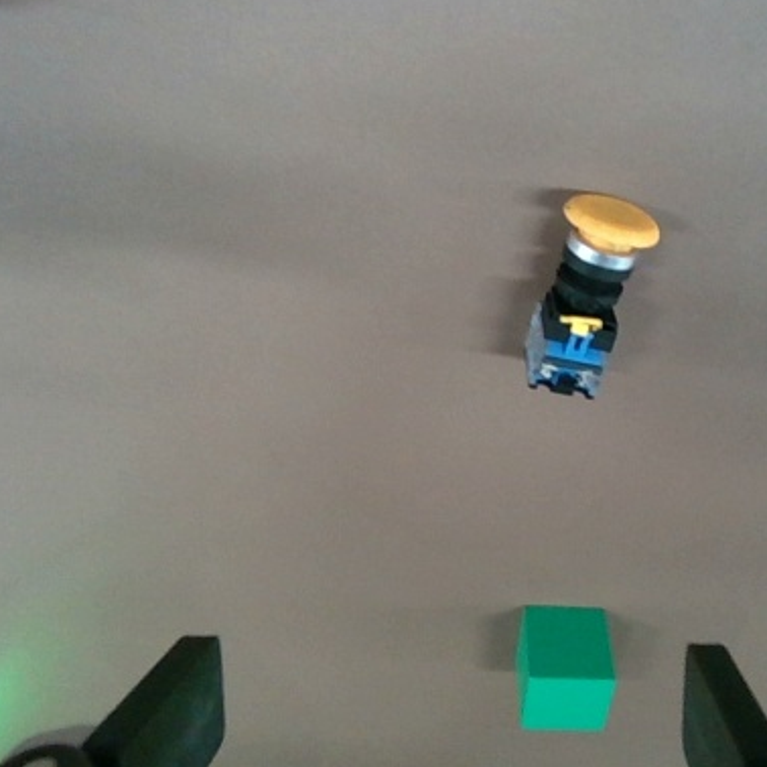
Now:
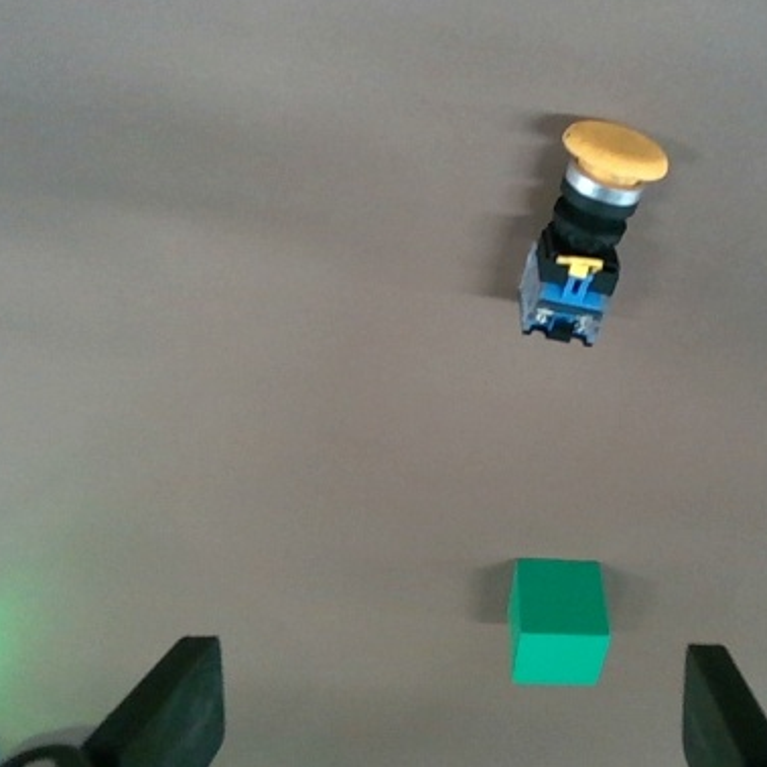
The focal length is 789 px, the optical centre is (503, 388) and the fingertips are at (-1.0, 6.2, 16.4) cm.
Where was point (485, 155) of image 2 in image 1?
[492, 224]
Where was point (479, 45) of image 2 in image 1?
[487, 129]
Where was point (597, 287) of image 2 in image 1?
[597, 344]
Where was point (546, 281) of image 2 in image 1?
[550, 338]
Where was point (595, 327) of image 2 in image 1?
[596, 381]
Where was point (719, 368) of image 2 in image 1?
[713, 419]
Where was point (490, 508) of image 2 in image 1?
[498, 555]
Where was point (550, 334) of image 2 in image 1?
[555, 388]
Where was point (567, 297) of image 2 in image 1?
[569, 353]
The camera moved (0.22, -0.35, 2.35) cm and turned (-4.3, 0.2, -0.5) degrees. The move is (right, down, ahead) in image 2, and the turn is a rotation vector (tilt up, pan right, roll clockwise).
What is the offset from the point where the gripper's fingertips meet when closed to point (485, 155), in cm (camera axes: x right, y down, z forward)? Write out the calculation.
Same point in image 1: (492, 224)
Lens distortion: small
Without the rotation = (492, 224) rotated by (4.3, -0.2, 0.5) degrees = (491, 161)
Parallax in x = 491 - 485 = 6 px, too small to triangulate
Depth ≈ 29.9 cm
Right of the camera = (x - centre x) × depth / focal length = (485 - 503) × 29.9 / 789 = -0.7 cm
Down from the camera = (y - centre y) × depth / focal length = (155 - 388) × 29.9 / 789 = -8.8 cm
Offset = (right, down, depth) - fingertips = (-0.7, -8.8, 29.9) - (-1.0, 6.2, 16.4) = (0.3, -15.0, 13.5) cm
Between the fingers? no
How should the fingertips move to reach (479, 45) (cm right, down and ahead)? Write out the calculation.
Same point in image 1: (487, 129)
Lens distortion: small, but the point shifts too little to triangulate reliably
Depth ≈ 27.3 cm
Right of the camera = (x - centre x) × depth / focal length = (479 - 503) × 27.3 / 789 = -0.8 cm
Down from the camera = (y - centre y) × depth / focal length = (45 - 388) × 27.3 / 789 = -11.9 cm
Offset = (right, down, depth) - fingertips = (-0.8, -11.9, 27.3) - (-1.0, 6.2, 16.4) = (0.2, -18.1, 10.9) cm
Between the fingers? no
